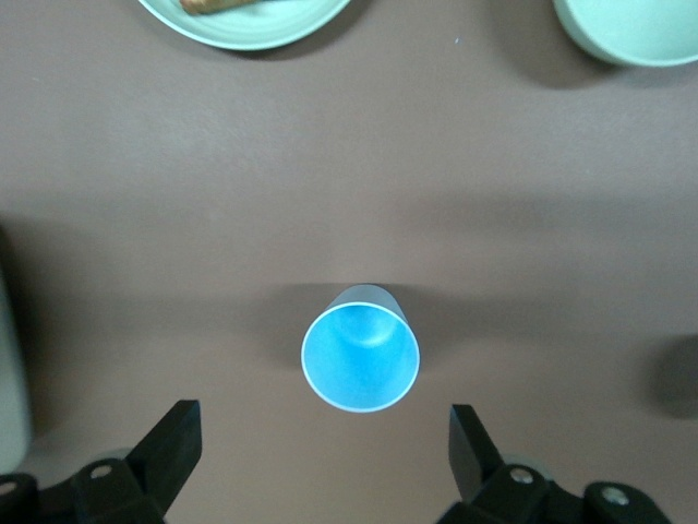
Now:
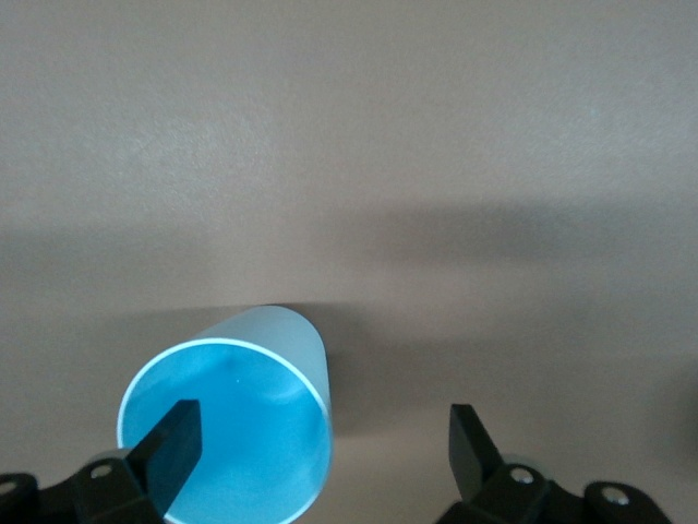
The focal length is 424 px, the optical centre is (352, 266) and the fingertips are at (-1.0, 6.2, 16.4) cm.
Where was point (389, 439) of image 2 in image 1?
[447, 368]
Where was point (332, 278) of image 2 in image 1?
[408, 260]
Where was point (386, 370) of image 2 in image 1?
[446, 323]
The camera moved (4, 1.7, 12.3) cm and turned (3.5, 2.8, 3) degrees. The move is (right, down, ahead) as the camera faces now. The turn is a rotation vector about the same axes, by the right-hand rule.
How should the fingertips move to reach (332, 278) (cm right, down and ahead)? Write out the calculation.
In image 1: (408, 260)
Lens distortion: small
With the camera's turn undone = (408, 260) rotated by (-3.5, -2.8, -3) degrees = (387, 284)
Parallax in x = 387 − 332 = 55 px
Pixels from centre = 387 − 352 = 35 px
Depth = (focal length × move right − pixels from centre × move ahead) / parallax = (424 × 4 − 35 × 12.3) / 55 = (1696 − 430.5) / 55 = 1265.5 / 55 = 23.0 cm
Right of the camera = (x − centre x) × depth / focal length = (332 − 352) × 23.0 / 424 = -1.1 cm
Down from the camera = (y − centre y) × depth / focal length = (278 − 266) × 23.0 / 424 = 0.7 cm
Offset = (right, down, depth) − fingertips = (-1.1, 0.7, 23.0) − (-1.0, 6.2, 16.4) = (-0.1, -5.5, 6.6) cm
Between the fingers? no
